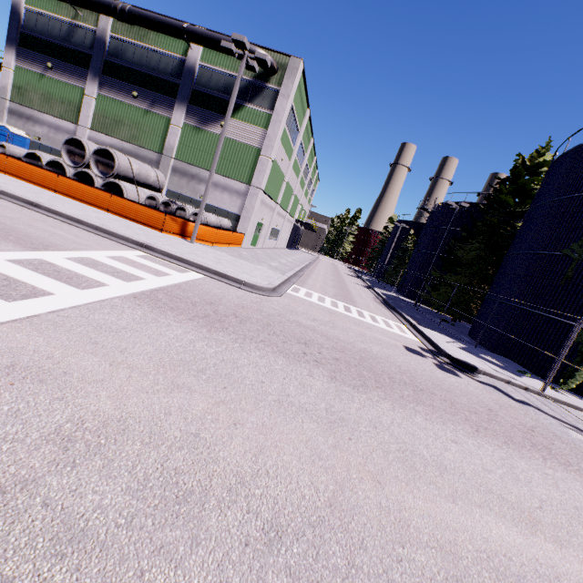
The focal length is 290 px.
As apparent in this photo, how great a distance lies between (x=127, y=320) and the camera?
550 centimetres

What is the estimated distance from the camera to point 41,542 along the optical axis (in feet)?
6.54

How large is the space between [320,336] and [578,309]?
1303 centimetres

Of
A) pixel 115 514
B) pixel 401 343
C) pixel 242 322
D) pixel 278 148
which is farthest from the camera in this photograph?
pixel 278 148

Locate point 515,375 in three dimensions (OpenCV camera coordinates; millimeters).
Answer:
(9086, 3424, 11844)

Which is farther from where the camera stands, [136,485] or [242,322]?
[242,322]

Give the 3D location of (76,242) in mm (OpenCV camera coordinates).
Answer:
(-6894, -1560, 9328)

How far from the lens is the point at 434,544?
3076 mm

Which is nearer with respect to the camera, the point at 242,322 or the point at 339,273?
the point at 242,322

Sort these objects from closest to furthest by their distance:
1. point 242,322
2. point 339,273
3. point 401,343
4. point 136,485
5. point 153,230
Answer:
point 136,485
point 242,322
point 401,343
point 153,230
point 339,273

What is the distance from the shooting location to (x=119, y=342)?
467 centimetres

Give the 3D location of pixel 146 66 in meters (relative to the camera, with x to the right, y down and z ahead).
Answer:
(-11.97, -18.50, 24.02)

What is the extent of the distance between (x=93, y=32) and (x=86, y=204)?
18.9 metres

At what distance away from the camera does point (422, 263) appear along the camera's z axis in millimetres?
35625

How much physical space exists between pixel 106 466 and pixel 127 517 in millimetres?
548

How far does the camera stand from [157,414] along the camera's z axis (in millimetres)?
3473

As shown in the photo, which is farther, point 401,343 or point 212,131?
point 212,131

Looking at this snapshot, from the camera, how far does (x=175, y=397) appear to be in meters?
3.88

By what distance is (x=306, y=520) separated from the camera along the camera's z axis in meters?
2.83

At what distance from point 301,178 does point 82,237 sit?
3486cm

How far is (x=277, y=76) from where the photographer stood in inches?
896

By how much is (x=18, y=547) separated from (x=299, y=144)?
34.4 metres

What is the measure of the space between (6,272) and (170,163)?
22.1m
